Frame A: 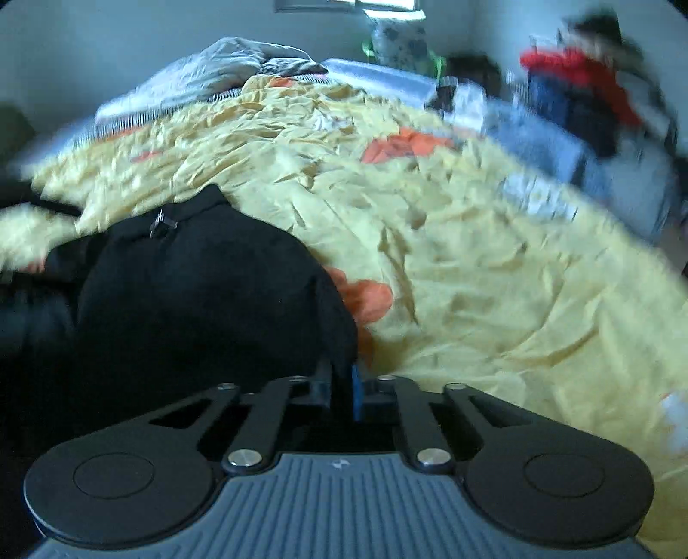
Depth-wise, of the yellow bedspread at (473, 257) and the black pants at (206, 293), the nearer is the black pants.
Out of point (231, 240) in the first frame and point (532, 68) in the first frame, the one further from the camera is point (532, 68) in the first frame.
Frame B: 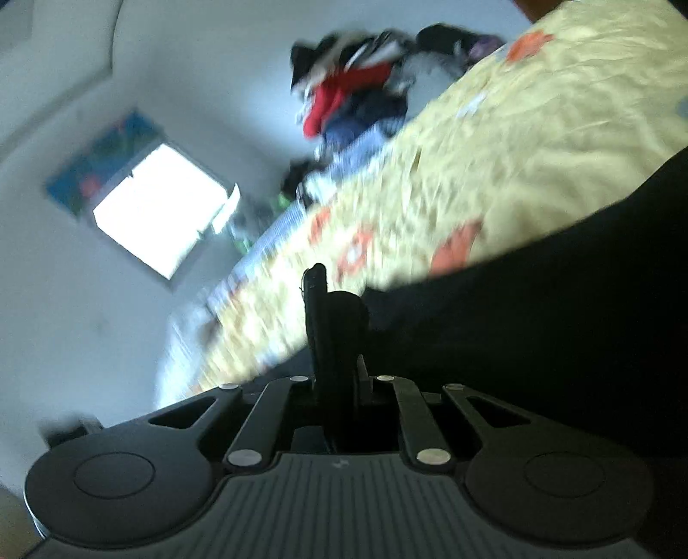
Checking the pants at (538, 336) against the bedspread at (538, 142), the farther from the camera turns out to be the bedspread.
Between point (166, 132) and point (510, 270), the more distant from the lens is point (166, 132).
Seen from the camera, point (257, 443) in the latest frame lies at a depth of 0.060 meters.
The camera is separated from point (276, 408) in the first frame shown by 0.076 meters.
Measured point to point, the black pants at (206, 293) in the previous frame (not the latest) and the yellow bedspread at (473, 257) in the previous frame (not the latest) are 0.189 meters apart.
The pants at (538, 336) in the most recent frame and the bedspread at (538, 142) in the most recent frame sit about 0.173 meters from each other.
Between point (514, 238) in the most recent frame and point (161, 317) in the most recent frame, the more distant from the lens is point (161, 317) in the most recent frame.
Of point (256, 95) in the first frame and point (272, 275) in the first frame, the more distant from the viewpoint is point (256, 95) in the first frame.
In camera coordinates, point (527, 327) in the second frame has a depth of 0.135 meters.
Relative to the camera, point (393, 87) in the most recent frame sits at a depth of 1.631 meters.
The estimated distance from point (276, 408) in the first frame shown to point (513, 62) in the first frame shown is 2.751 meters.
